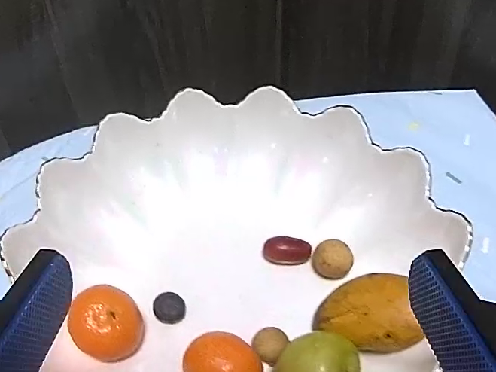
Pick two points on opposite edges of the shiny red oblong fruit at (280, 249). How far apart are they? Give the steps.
Real size ≈ 3.2 cm
Endpoints: (263, 247), (311, 254)
Size in the image = √((311 − 263)² + (254 − 247)²) = 49 px
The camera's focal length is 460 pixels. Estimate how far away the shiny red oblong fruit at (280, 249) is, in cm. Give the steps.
Distance from the camera = focal length × real size / size in the image = 460 × 3.2 / 49 = 30.0 cm
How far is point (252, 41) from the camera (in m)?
0.642
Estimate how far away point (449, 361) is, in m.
0.082
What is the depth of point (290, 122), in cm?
34.3
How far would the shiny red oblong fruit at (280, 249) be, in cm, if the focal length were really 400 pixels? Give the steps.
Distance from the camera = focal length × real size / size in the image = 400 × 3.2 / 49 = 26.1 cm
